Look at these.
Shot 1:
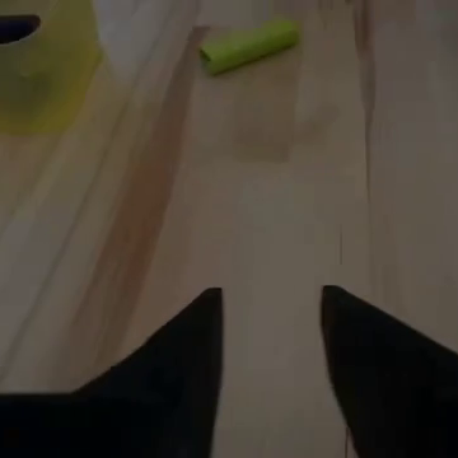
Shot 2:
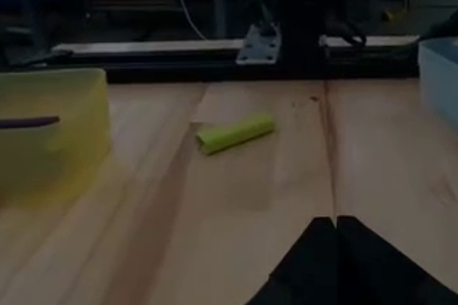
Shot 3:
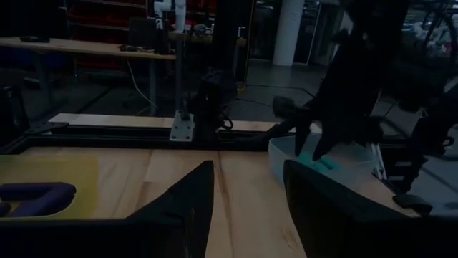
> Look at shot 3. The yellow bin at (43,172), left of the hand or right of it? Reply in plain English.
Left!
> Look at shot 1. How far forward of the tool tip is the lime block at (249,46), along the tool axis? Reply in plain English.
Roughly 23.3 centimetres ahead of the tips.
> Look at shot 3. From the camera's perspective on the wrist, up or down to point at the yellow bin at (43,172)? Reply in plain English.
Down, in the image.
